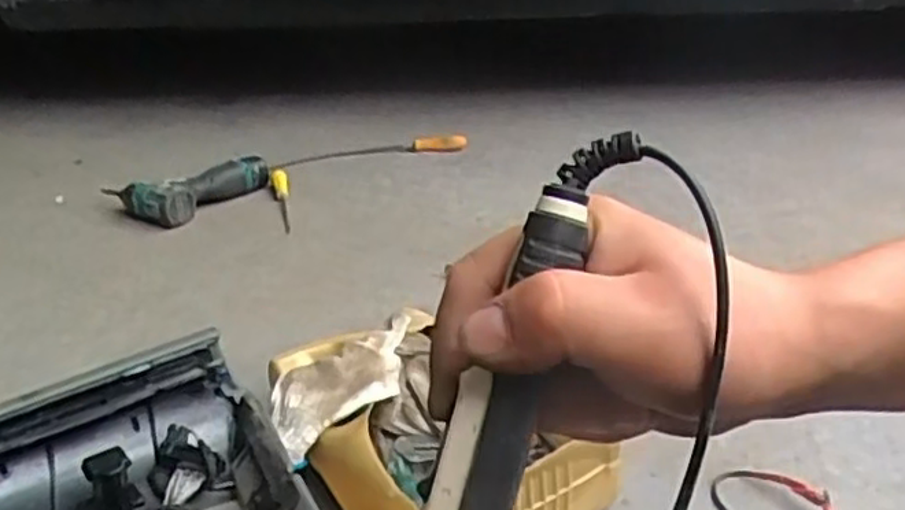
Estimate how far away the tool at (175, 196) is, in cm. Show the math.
Edges: (126, 212), (268, 178)
Actual size across the line of sight ≈ 21.8 cm
Size in the image = √((268 - 126)² + (212 - 178)²) = 146 px
Focal length ≈ 850 px
Distance from the camera = focal length × actual size / size in the image = 850 × 21.8 / 146 = 126.9 cm
